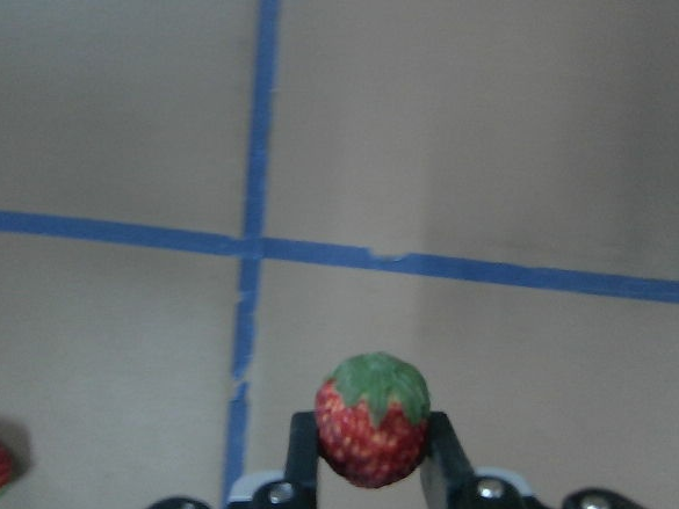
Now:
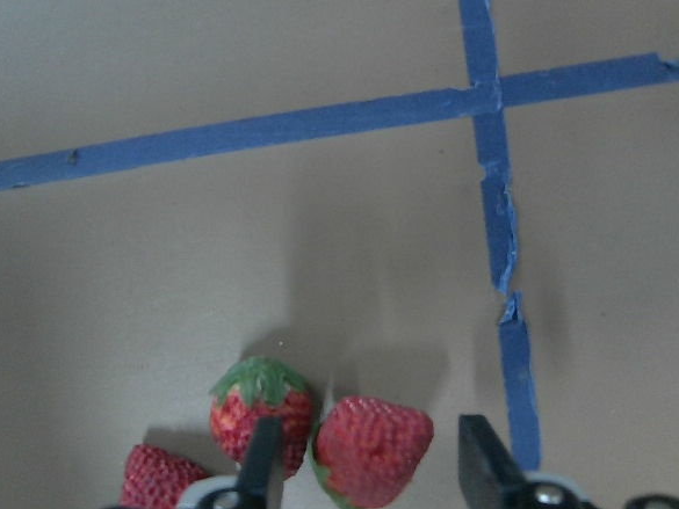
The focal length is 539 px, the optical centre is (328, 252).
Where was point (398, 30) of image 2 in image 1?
[202, 188]
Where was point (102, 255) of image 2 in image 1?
out of view
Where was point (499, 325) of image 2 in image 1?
[228, 402]
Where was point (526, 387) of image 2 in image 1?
[238, 448]
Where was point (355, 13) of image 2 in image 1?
[176, 169]
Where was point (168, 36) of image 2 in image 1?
[44, 150]
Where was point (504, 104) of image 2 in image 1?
[263, 256]
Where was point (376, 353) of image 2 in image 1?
[142, 402]
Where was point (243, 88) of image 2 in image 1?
[88, 199]
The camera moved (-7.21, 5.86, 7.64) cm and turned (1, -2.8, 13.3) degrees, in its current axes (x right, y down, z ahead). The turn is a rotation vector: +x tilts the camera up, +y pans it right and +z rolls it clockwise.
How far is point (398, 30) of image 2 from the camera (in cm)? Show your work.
Same point in image 1: (202, 188)
Lens distortion: small
Corrected for the turn = (202, 188) rotated by (-1, 2.8, -13.3) degrees = (219, 225)
Shift in y = 225 - 30 = 195 px
Pixels from centre = 225 - 252 = -27 px
Depth = (focal length × move down - pixels from centre × move ahead) / shift = (539 × 5.86 - (-27) × 7.64) / 195 = (3158.54 - (-206.28)) / 195 = 3364.82 / 195 = 17.3 cm
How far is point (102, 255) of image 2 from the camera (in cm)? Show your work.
Same point in image 1: out of view, so can't triangulate
Depth ≈ 18.4 cm
